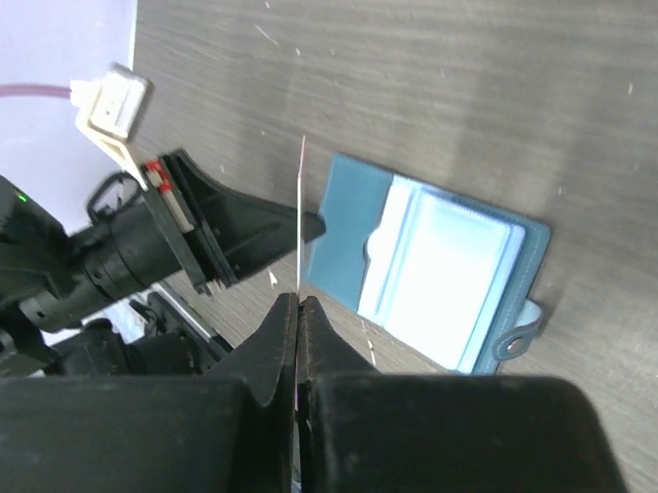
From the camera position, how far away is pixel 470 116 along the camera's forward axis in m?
0.258

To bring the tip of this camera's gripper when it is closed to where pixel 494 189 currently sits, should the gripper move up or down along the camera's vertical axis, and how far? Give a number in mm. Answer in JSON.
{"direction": "up", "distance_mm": 52}

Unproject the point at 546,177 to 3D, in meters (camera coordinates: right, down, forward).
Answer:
(0.112, -0.036, 0.234)

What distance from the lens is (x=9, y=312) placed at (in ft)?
0.890

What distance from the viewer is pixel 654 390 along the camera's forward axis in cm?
21.3

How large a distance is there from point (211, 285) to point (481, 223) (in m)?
0.176

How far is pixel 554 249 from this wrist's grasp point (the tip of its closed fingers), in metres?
0.155

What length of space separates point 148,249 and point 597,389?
270 millimetres

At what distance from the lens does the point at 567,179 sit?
8.96 inches

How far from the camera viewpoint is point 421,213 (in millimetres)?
281

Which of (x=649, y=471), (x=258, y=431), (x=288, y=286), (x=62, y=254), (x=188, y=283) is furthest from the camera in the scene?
(x=188, y=283)

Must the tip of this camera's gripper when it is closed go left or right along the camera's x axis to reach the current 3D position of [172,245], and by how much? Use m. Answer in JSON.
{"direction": "left", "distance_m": 0.090}

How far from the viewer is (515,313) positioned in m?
0.247

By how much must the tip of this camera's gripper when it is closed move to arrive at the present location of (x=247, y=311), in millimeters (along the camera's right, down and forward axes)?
(-68, 43, 277)

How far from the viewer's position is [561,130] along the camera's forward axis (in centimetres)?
22.7

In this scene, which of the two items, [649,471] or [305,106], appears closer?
[649,471]

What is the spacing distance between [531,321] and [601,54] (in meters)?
0.134

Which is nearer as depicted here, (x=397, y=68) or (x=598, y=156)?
(x=598, y=156)

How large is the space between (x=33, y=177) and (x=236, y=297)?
1.194 feet

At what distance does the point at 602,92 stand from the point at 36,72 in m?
0.592

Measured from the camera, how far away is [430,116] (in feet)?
0.901

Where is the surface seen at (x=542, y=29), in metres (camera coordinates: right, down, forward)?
(0.107, -0.109, 0.228)

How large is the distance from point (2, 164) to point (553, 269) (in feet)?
2.041

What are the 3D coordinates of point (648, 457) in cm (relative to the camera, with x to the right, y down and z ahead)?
(15.2, 10.1, 21.8)

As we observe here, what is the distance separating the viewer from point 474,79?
9.98 inches

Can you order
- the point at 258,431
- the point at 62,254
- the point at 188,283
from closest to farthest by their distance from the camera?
the point at 258,431 → the point at 62,254 → the point at 188,283

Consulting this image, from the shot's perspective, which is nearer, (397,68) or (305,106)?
(397,68)
